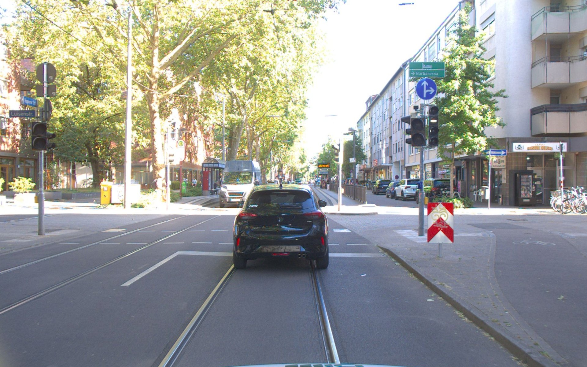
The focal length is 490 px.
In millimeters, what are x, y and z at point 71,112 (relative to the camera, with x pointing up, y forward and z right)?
(5838, 44185, -20351)

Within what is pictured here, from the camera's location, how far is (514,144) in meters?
27.7

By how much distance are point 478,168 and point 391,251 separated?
2677cm

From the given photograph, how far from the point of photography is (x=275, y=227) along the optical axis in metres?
8.08

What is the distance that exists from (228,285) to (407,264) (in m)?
3.42

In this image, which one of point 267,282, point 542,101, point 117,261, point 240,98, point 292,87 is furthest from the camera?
point 292,87

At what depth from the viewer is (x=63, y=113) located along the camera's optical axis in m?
44.0

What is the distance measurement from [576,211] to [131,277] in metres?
21.2

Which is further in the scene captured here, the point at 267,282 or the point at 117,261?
the point at 117,261

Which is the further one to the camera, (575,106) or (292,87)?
(292,87)

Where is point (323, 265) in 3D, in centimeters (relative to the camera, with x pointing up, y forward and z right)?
(-138, 844, 43)

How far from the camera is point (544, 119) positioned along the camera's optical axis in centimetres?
2784

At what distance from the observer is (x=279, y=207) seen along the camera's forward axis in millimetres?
8189

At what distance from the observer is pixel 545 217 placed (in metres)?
19.5

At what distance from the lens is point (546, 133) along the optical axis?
29.6 m

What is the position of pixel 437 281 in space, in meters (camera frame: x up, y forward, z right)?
(-1.40, 7.19, 2.02)

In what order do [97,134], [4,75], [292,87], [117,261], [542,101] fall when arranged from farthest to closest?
[292,87], [97,134], [4,75], [542,101], [117,261]

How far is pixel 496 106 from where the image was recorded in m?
27.8

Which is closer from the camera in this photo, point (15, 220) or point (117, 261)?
point (117, 261)

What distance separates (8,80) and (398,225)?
39911 mm

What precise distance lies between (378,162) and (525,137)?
49715mm

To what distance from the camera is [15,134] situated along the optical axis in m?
43.7

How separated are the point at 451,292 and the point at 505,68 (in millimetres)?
27320
